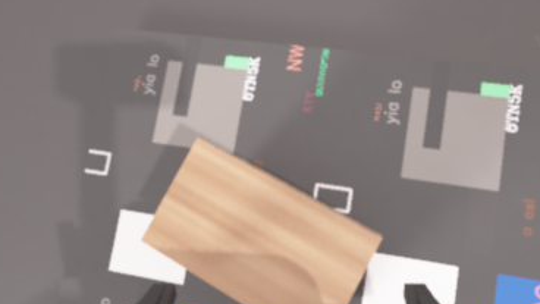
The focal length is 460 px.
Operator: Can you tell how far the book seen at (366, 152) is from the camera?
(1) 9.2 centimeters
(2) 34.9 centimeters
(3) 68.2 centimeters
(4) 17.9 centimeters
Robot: 4
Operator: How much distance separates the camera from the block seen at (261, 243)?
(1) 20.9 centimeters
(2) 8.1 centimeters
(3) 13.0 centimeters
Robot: 3
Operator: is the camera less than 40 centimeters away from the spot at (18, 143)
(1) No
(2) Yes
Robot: 2
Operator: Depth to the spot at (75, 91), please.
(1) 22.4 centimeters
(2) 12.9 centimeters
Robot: 1
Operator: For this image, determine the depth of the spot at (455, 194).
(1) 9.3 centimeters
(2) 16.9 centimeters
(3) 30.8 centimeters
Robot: 2
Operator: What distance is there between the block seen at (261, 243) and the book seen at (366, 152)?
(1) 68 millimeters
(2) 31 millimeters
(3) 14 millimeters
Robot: 1
